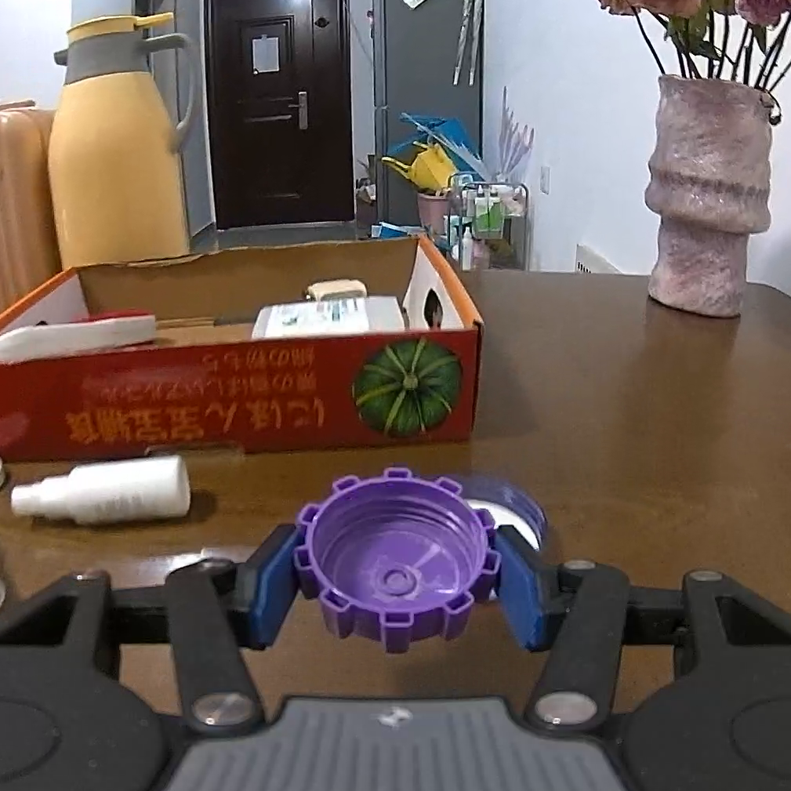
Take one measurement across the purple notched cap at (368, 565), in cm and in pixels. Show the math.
True size ~ 4.4 cm
Edges: (298, 579), (492, 542)
Apparent size = sqrt((492 - 298)**2 + (579 - 542)**2) = 197 px
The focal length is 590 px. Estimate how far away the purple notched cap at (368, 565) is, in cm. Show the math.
Depth = focal length * true size / apparent size = 590 * 4.4 / 197 = 13.2 cm
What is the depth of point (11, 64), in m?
2.059
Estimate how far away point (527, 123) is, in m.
1.964
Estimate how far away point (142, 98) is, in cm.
47.9
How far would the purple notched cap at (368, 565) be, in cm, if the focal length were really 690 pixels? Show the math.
Depth = focal length * true size / apparent size = 690 * 4.4 / 197 = 15.4 cm
